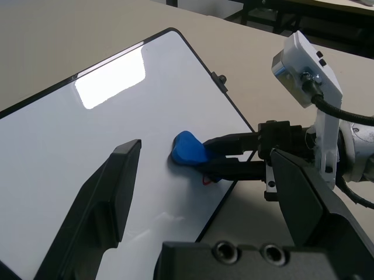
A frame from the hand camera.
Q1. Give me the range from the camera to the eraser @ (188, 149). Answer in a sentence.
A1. The camera is 11.2 inches from the eraser @ (188, 149).

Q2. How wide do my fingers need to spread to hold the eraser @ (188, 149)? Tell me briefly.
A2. Maybe 1.7 inches.

